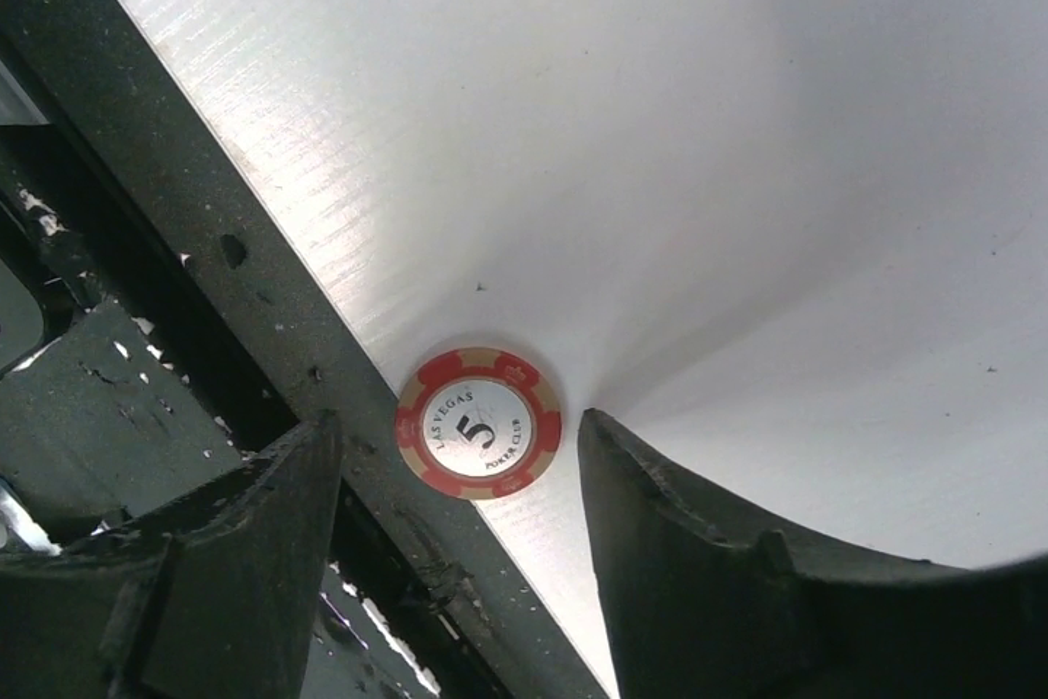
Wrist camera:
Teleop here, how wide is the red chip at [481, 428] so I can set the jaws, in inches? Probably around 1.6 inches.
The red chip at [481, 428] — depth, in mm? It's 153 millimeters away.
